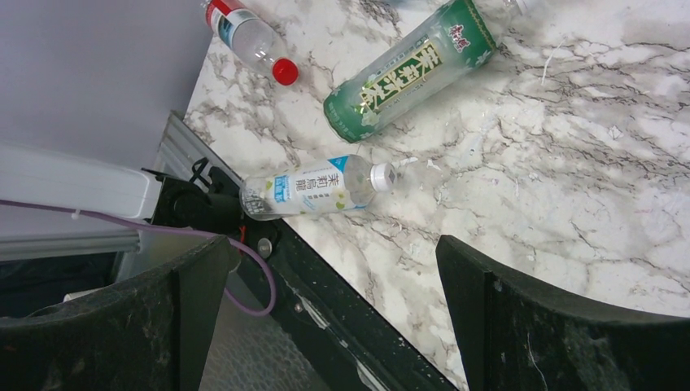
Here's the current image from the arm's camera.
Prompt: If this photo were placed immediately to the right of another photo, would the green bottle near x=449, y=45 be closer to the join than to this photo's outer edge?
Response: no

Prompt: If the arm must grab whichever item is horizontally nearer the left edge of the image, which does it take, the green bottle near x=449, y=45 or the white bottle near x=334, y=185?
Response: the white bottle

